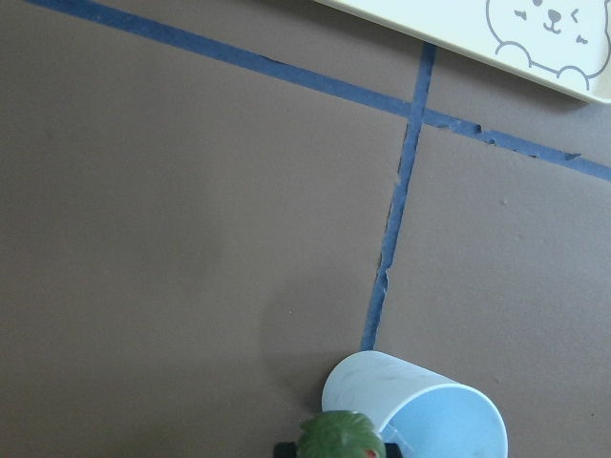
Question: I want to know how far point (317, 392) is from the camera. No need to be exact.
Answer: 27 cm

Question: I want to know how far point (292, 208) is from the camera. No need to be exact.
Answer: 26 cm

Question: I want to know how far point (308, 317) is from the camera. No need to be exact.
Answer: 27 cm

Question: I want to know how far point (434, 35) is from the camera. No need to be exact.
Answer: 27 cm

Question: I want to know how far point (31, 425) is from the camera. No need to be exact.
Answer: 23 cm

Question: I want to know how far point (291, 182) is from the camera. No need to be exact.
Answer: 26 cm

